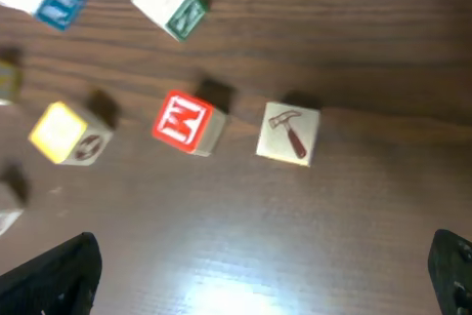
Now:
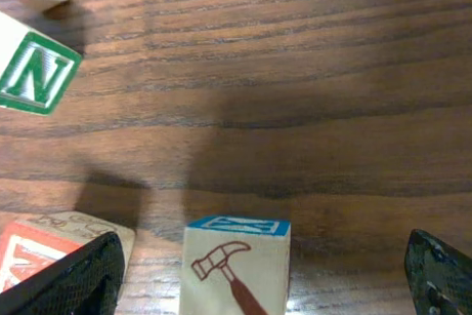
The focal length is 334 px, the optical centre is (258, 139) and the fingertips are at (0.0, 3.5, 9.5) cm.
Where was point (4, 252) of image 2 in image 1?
[167, 104]
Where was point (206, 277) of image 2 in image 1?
[275, 127]
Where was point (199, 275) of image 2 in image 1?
[271, 126]
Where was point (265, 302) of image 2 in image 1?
[304, 141]
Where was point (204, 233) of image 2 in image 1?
[276, 106]
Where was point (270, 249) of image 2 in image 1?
[310, 116]
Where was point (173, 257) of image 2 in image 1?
[249, 133]
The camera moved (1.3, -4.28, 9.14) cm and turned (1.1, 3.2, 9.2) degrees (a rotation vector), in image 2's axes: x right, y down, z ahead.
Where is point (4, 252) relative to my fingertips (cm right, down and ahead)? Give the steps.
In image 1: (167, 104)
Lens distortion: small
Without the rotation = (167, 104) rotated by (-1.1, -3.2, -9.2) degrees = (143, 127)
Shift in x = 143 - 4 = 139 px
Pixels from centre = 143 - 258 = -115 px
Depth = (focal length * move right - pixels from centre * move ahead) / shift = (334 * 1.3 - (-115) * 9.14) / 139 = (434.2 - (-1051.1)) / 139 = 1485.3 / 139 = 10.7 cm
Right of the camera: about -8.3 cm
Down from the camera: about 3.7 cm
From the fingertips = (right, down, depth) - fingertips = (-8.3, 3.7, 10.7) - (0.0, 3.5, 9.5) = (-8.3, 0.2, 1.2) cm
Between the fingers? no
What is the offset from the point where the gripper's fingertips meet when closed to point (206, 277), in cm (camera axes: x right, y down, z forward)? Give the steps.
In image 1: (275, 127)
Lens distortion: small
Without the rotation = (275, 127) rotated by (-1.1, -3.2, -9.2) degrees = (255, 132)
Shift in y = 132 - 277 = -145 px
Pixels from centre = 132 - 139 = -7 px
Depth = (focal length * move down - pixels from centre * move ahead) / shift = (334 * (-4.28) - (-7) * 9.14) / (-145) = (-1429.52 - (-63.98)) / (-145) = -1365.54 / (-145) = 9.4 cm
Right of the camera = (x - centre x) * depth / focal length = (206 - 258) * 9.4 / 334 = -1.5 cm
Down from the camera = (y - centre y) * depth / focal length = (277 - 139) * 9.4 / 334 = 3.9 cm
From the fingertips = (right, down, depth) - fingertips = (-1.5, 3.9, 9.4) - (0.0, 3.5, 9.5) = (-1.5, 0.4, -0.1) cm
Between the fingers? yes
